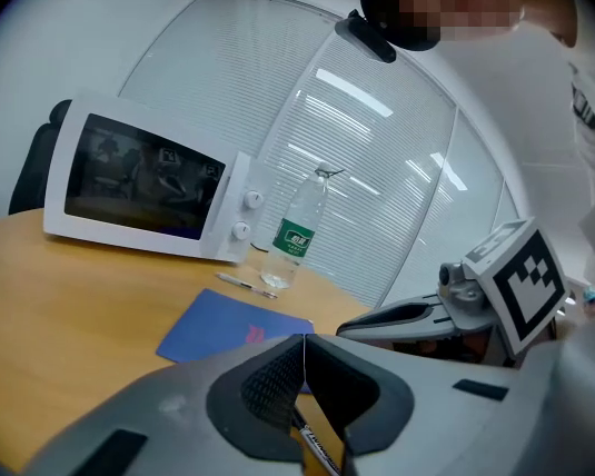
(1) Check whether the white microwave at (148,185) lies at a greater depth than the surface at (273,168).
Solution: no
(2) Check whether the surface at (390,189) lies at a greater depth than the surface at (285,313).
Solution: yes
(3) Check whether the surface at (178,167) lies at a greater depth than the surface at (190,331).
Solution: yes
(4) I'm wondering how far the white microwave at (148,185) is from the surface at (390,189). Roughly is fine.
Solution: My estimate is 1.10 m.
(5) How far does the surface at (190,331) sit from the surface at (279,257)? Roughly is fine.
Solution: Looks like 0.25 m.
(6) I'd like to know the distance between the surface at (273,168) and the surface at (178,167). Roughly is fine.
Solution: roughly 0.62 m
